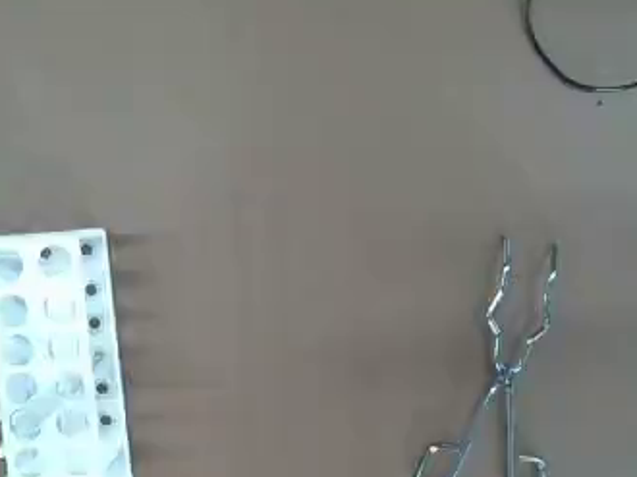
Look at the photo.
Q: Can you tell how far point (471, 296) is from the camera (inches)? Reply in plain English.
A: Looking through the camera, point (471, 296) is about 24.7 in away.
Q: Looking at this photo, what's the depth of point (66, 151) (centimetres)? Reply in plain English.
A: From the lens, point (66, 151) is about 59.8 cm away.
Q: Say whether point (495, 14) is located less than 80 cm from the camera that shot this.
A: Yes.
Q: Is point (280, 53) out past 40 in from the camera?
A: No.
